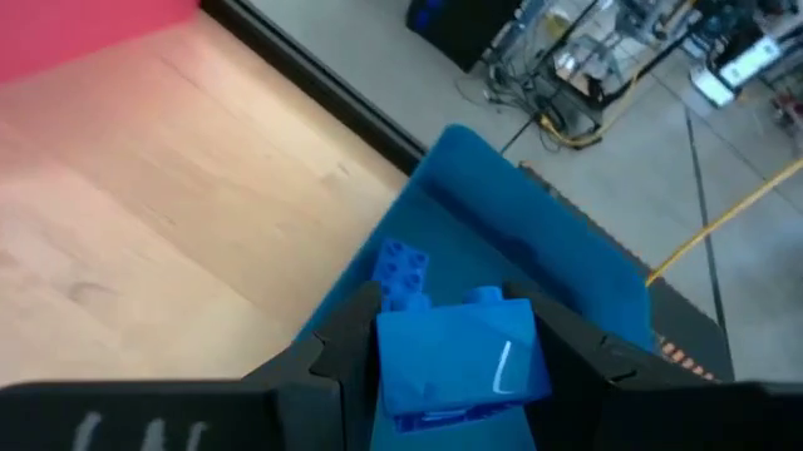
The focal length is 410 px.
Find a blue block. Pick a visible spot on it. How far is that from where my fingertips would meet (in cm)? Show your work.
Where the fingertips would meet: pixel (441, 297), depth ≈ 10.9 cm
Blue block: pixel (461, 356), depth ≈ 7.5 cm
Forward = object depth - fingertip depth = 7.5 - 10.9 = -3.4 cm
Right of the fingertips ≈ 0.0 cm
Down from the fingertips ≈ 0.5 cm
Total distance = √(forward² + right² + down²) = √((-3.4)² + 0.0² + 0.5²) = 3.4 cm
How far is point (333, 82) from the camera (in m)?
0.30
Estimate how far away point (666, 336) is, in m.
1.86
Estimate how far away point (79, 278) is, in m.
0.18
